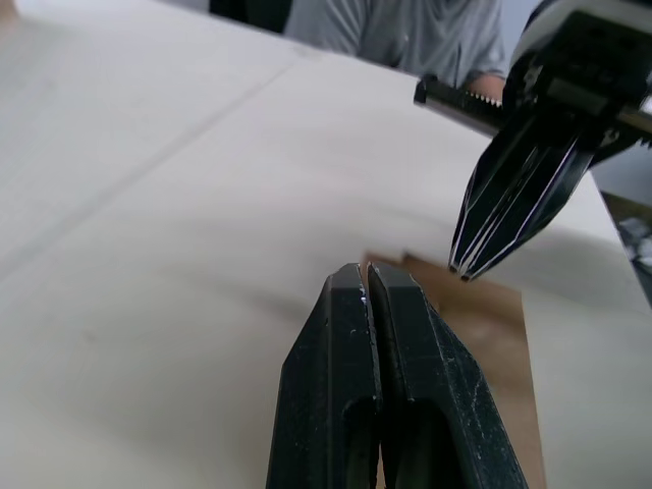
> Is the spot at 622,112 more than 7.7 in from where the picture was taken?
no
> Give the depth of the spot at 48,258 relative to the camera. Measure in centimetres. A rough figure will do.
19 cm
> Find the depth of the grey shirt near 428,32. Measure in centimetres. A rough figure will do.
84 cm
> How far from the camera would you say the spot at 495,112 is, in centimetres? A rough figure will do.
17 cm
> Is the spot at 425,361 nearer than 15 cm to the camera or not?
yes
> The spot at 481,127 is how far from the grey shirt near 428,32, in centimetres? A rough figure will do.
79 cm
